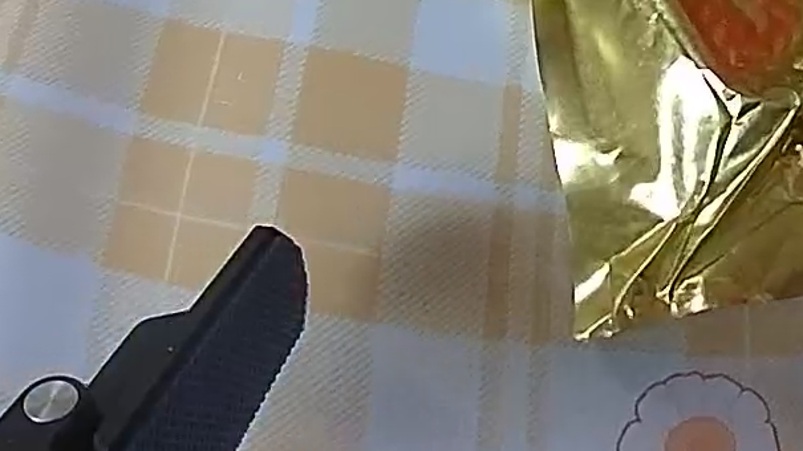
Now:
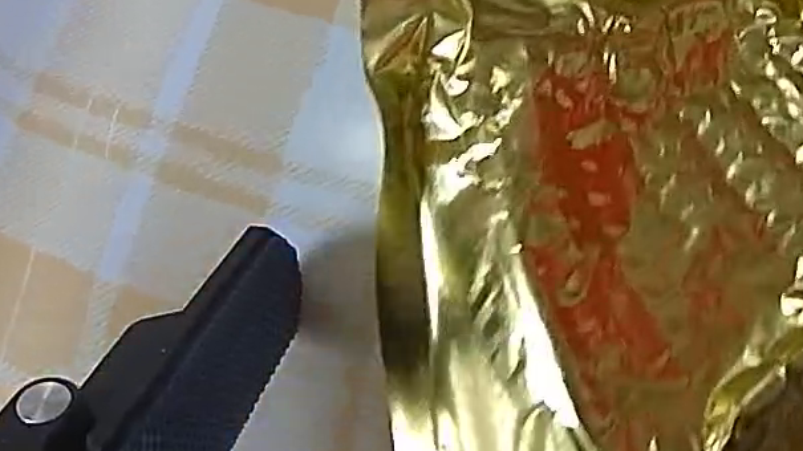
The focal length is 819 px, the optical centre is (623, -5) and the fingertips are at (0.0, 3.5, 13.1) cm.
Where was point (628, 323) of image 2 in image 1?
[725, 11]
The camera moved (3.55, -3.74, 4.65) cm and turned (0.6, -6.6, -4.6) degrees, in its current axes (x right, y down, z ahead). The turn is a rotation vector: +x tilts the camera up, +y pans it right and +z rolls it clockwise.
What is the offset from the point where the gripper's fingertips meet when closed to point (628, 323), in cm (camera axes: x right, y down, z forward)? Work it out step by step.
In image 1: (725, 11)
Lens distortion: noticeable, but triangulation still works here
Corrected for the turn = (725, 11) rotated by (-0.6, 6.6, 4.6) degrees = (821, 32)
Disparity in y = 32 − 323 = -291 px
Pixels from centre = 32 − (-5) = 37 px
Depth = (focal length × move down − pixels from centre × move ahead) ÷ disparity = (819 × (-3.74) − 37 × 4.65) ÷ (-291) = (-3063.06 − 172.05) ÷ (-291) = -3235.11 ÷ (-291) = 11.1 cm
Right of the camera ≈ 0.1 cm
Down from the camera ≈ 4.7 cm
Offset = (right, down, depth) − fingertips = (0.1, 4.7, 11.1) − (0.0, 3.5, 13.1) = (0.1, 1.2, -2.0) cm
Between the fingers? yes
